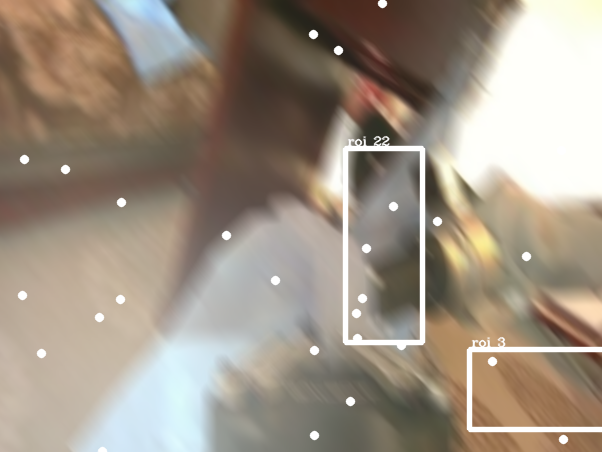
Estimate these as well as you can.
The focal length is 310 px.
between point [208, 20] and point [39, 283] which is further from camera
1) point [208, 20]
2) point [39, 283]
1)
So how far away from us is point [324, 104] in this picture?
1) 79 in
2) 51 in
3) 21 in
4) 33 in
2)
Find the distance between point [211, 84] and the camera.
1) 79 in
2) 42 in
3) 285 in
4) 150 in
2)
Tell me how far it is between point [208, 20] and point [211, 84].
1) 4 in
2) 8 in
2)
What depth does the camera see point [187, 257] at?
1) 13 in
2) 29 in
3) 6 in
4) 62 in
2)
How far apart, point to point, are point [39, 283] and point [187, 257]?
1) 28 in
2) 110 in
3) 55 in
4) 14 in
4)
